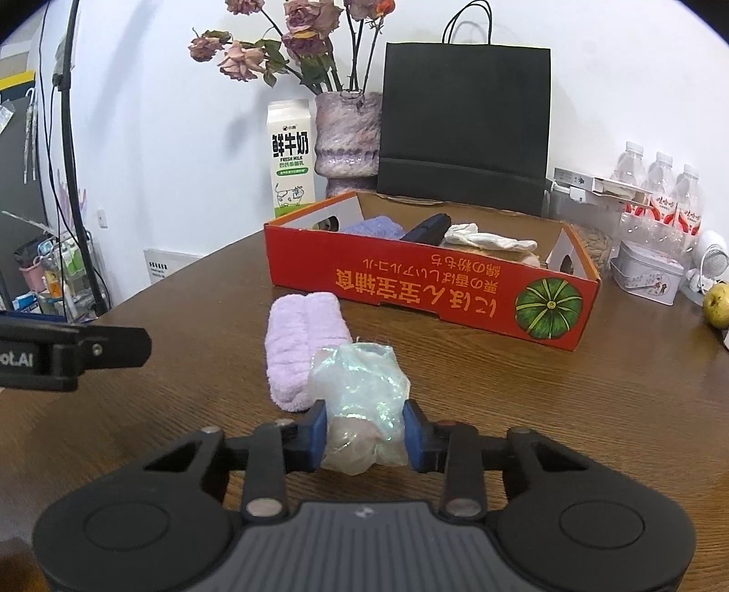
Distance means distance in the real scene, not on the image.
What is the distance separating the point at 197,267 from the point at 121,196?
38.36 inches

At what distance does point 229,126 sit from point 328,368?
2.589 feet

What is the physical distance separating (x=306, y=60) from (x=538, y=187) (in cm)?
41.7

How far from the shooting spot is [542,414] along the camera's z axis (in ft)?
0.67

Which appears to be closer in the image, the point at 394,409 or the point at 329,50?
the point at 394,409

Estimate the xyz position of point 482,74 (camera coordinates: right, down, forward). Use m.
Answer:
(0.160, -0.348, 0.346)

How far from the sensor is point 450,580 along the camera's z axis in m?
0.04

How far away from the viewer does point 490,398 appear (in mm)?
219

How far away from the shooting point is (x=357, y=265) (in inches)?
12.10

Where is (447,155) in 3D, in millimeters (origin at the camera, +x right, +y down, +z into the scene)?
(117, -248, 431)

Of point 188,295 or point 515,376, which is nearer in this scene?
point 515,376

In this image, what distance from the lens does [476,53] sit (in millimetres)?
334

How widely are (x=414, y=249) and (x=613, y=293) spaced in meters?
0.31

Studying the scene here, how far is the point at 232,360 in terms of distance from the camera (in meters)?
0.25

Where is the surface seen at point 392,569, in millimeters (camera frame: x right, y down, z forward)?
(4, 36, 42)

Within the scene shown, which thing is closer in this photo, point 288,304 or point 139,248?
point 288,304

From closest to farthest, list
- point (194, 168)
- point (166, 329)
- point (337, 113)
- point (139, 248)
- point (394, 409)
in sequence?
point (394, 409) < point (166, 329) < point (337, 113) < point (194, 168) < point (139, 248)

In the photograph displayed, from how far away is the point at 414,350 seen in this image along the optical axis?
265mm

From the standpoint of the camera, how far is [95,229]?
116.8cm

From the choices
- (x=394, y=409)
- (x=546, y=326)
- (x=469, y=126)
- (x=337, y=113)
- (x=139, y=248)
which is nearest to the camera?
(x=394, y=409)

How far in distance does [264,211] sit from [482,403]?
699 millimetres

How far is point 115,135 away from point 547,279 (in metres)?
1.40

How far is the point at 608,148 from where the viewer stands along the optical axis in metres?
0.39
